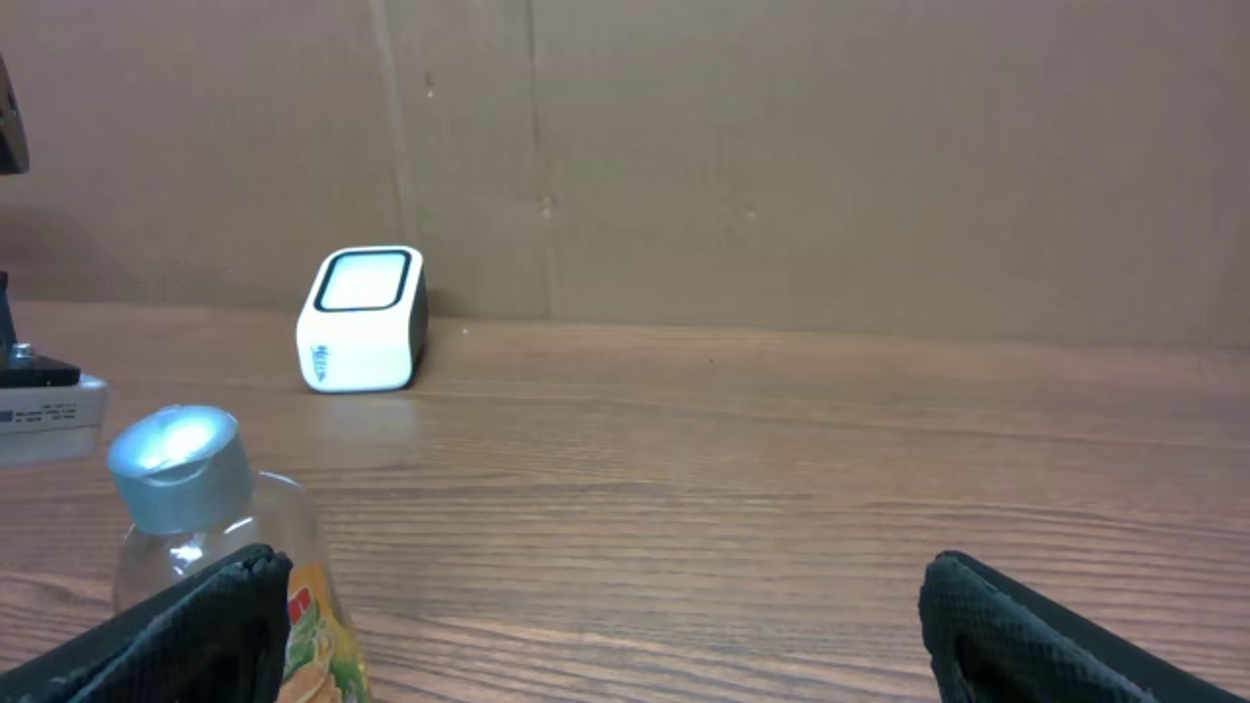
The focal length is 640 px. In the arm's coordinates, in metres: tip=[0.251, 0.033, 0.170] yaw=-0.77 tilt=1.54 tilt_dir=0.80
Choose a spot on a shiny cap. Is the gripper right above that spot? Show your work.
Shiny cap: at (180, 469)
Where the gripper would land: below the image
Offset right in the image: about -0.123 m
Offset up in the image: about 0.070 m
Image right, in the arm's axes = (cos(yaw), sin(yaw)) = (cos(-0.77), sin(-0.77)) = (0.718, -0.696)
Image up, in the arm's axes = (-sin(yaw), cos(yaw)) = (0.696, 0.718)
Move = offset right * image right + offset up * image up = -0.123 * (0.718, -0.696) + 0.070 * (0.696, 0.718) = (-0.040, 0.136) m
Goal = tip + move = (0.251, 0.033) + (-0.040, 0.136) = (0.211, 0.169) m
Length of the move = sqrt((-0.040)^2 + 0.136^2) = 0.142 m
Lined up (within 0.02 m)? 0.142 >= 0.02, so no
